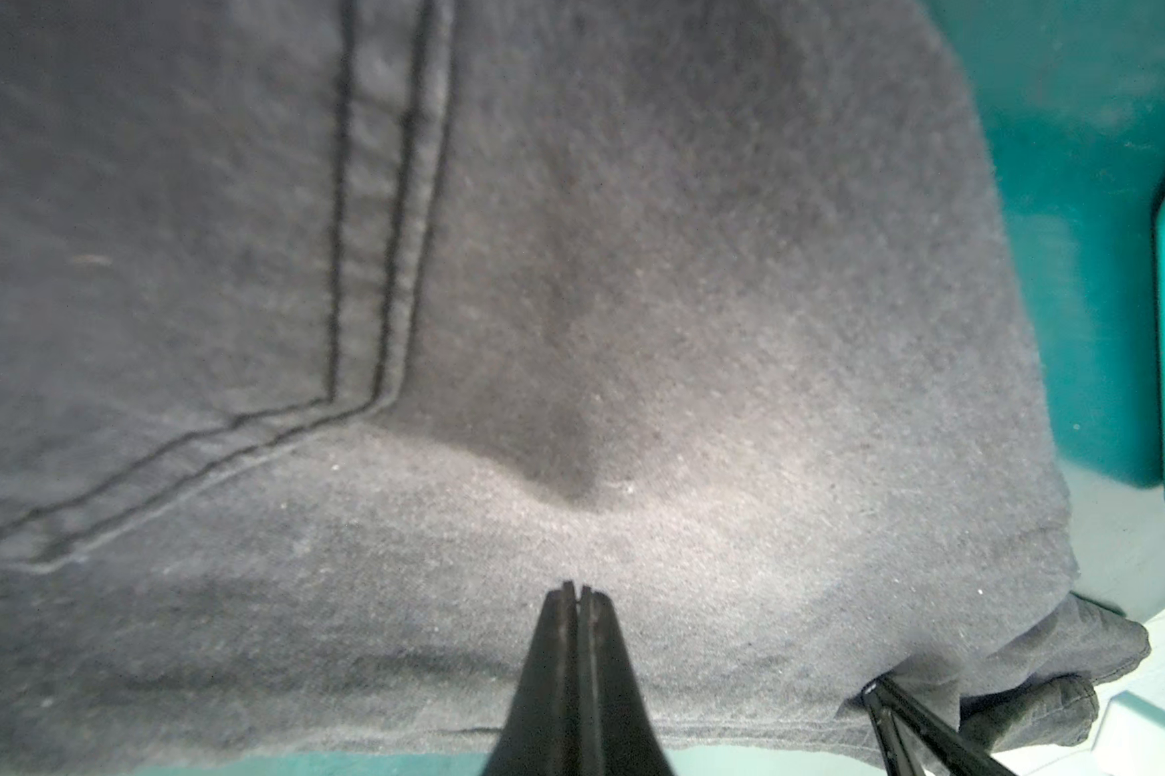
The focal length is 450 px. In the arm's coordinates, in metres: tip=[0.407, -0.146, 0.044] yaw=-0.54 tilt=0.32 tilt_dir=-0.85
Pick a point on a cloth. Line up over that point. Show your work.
Cloth: at (640, 256)
Going straight down, the gripper lands at: (551, 516)
Offset right in the image ≈ 0.020 m
Offset up in the image ≈ 0.064 m
Image right, in the arm's axes = (cos(yaw), sin(yaw)) = (cos(-0.54), sin(-0.54)) = (0.858, -0.514)
Image up, in the arm's axes = (-sin(yaw), cos(yaw)) = (0.514, 0.858)
Move = offset right × image right + offset up × image up = 0.020 × (0.858, -0.514) + 0.064 × (0.514, 0.858) = (0.050, 0.045) m
Target = tip + move = (0.407, -0.146) + (0.050, 0.045) = (0.457, -0.101) m
Length of the move = √(0.050² + 0.045²) = 0.067 m
Lined up already (within 0.02 m)? 0.067 ≥ 0.02, so no
